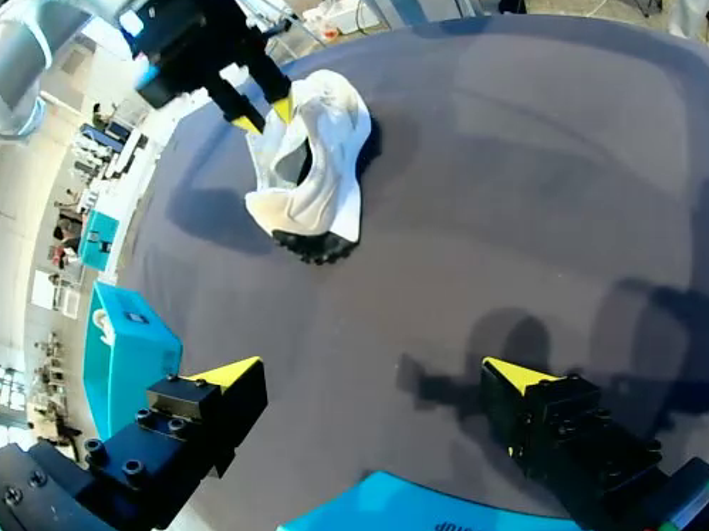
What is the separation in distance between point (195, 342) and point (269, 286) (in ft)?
0.67

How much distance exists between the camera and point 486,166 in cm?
27.7

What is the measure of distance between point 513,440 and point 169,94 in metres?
0.27

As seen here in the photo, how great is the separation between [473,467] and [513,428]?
0.20 metres

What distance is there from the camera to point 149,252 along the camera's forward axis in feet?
2.24

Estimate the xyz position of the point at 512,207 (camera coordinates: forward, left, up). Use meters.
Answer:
(0.253, -0.149, 0.054)

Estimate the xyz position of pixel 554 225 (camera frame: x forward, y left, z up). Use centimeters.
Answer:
(22.8, -18.2, 3.5)

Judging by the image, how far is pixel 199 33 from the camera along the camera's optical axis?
0.15m

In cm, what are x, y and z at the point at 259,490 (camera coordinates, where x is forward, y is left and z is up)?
(31.4, 13.6, -31.2)

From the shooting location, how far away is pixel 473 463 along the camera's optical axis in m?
0.21

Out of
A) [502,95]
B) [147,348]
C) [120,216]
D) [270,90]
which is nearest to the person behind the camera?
[270,90]

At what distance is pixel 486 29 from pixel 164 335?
75.8cm

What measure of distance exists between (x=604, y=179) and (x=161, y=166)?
1164 millimetres

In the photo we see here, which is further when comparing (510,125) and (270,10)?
(270,10)

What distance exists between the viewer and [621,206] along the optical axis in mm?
193

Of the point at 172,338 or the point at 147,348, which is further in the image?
the point at 172,338

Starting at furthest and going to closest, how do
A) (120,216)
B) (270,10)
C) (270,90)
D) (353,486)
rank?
(270,10)
(120,216)
(353,486)
(270,90)

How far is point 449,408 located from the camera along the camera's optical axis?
0.24 meters

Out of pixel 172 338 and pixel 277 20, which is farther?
pixel 277 20

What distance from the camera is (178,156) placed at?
2.525 ft

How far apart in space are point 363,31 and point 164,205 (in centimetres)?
200.9

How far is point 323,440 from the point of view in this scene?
0.29 metres

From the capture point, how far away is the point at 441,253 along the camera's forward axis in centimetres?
28.1
